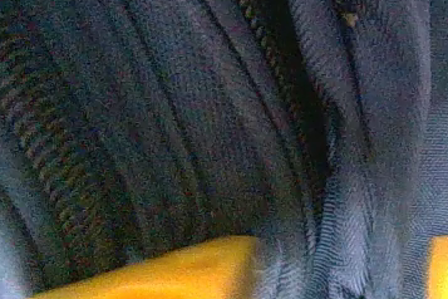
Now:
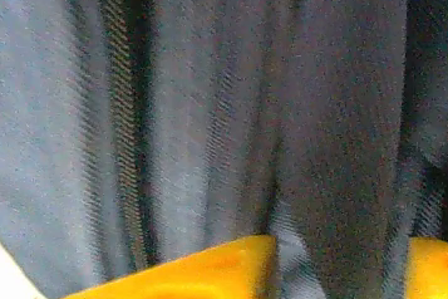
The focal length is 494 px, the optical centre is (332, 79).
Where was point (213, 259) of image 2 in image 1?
on the gripper
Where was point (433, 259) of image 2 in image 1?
on the gripper
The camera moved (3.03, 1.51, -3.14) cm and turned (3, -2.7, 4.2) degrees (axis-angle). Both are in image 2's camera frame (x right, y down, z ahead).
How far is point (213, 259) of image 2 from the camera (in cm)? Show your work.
In image 1: it moves with the camera, so can't triangulate
Depth ≈ 8.0 cm
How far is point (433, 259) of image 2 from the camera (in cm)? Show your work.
In image 1: it moves with the camera, so can't triangulate
Depth ≈ 7.9 cm
